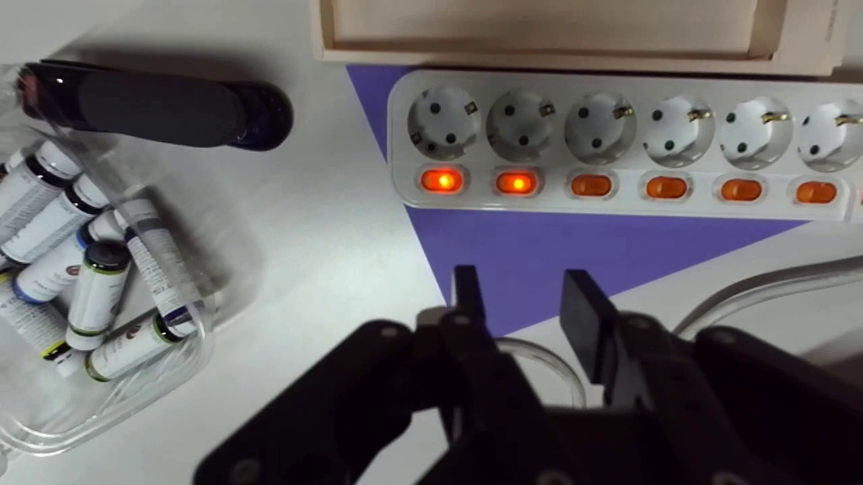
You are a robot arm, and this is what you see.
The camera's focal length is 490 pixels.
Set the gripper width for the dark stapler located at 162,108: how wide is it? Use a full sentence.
To fit around the dark stapler located at 162,108, the fingers should spread 0.034 meters.
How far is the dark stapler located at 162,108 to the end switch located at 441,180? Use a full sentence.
Measured in 3D, the distance from the dark stapler located at 162,108 to the end switch located at 441,180 is 0.146 meters.
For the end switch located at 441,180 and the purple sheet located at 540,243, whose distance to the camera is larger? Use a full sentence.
Looking at the end switch located at 441,180 and the purple sheet located at 540,243, the one further back is the purple sheet.
